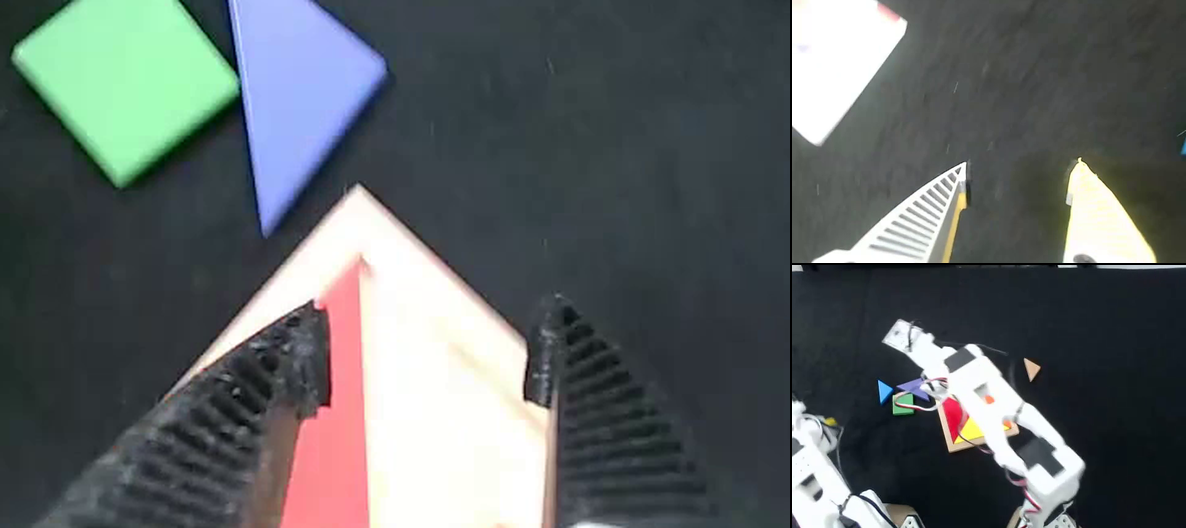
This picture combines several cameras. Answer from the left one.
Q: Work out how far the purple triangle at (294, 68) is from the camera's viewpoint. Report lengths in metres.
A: About 0.179 metres
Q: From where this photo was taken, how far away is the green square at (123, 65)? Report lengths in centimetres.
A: About 16.8 centimetres
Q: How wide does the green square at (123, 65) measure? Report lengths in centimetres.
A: About 3.8 centimetres
